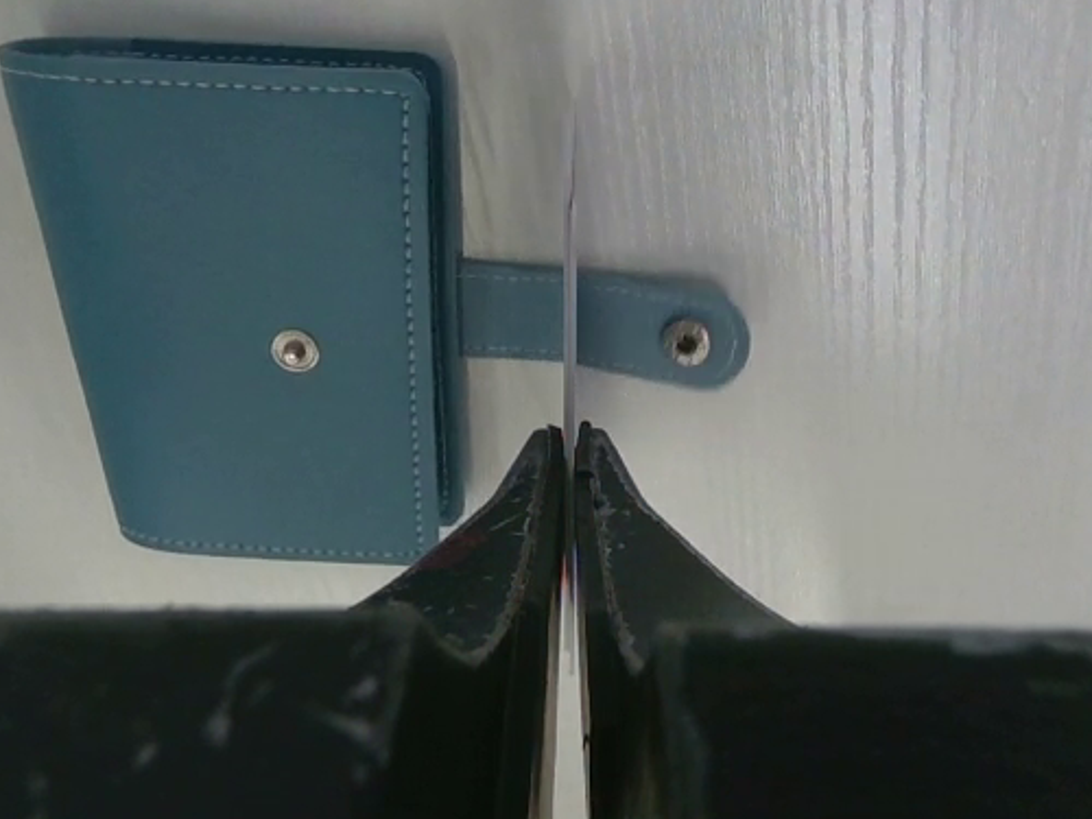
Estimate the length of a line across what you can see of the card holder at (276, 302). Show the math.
True size: about 9.5 cm
Edge pixels: (62, 301), (560, 301)
Apparent size = 560 - 62 = 498 px
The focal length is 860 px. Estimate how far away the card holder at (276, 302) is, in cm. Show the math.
Depth = focal length * true size / apparent size = 860 * 9.5 / 498 = 16.4 cm
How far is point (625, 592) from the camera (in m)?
0.079
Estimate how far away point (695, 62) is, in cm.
15.3
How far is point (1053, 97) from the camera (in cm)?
15.3
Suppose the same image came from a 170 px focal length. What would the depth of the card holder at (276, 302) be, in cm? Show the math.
Depth = focal length * true size / apparent size = 170 * 9.5 / 498 = 3.2 cm
